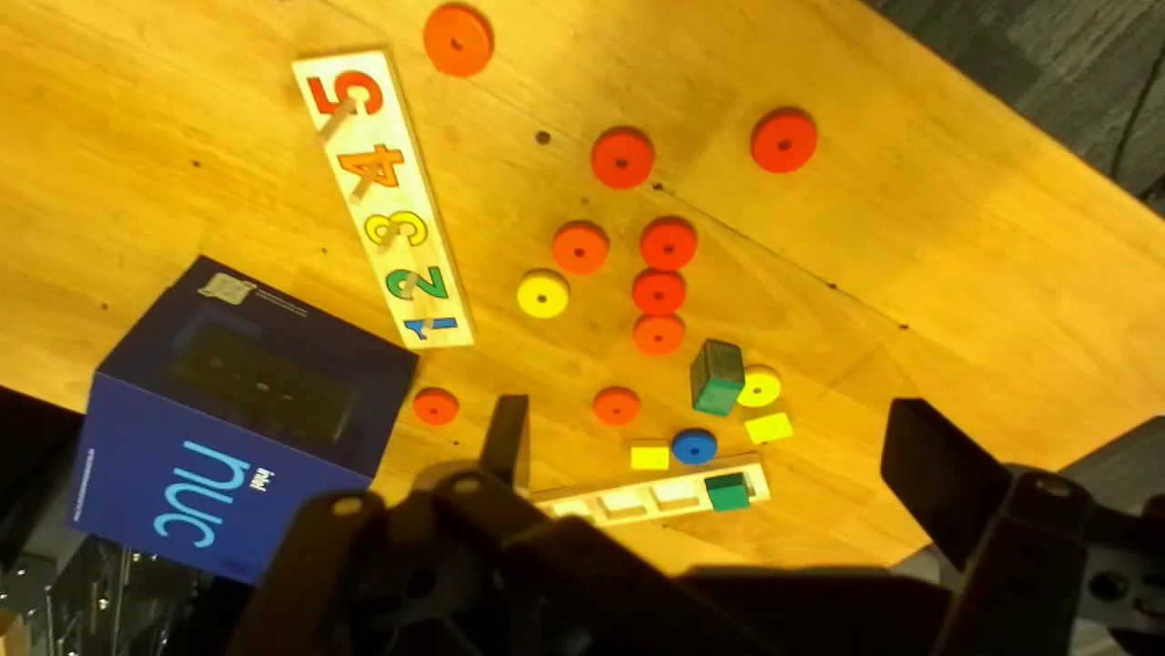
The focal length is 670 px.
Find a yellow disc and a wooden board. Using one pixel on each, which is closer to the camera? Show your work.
Yellow disc: at (543, 290), depth ≈ 46.8 cm
Wooden board: at (369, 144), depth ≈ 40.2 cm
Depths: 40.2 < 46.8
Closer to the camera: wooden board
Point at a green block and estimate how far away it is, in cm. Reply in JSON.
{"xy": [725, 486], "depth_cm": 57.2}
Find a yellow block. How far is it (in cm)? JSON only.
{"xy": [770, 426], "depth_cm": 53.3}
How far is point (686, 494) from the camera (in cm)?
60.9
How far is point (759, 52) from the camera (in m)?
0.362
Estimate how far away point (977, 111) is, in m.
0.375
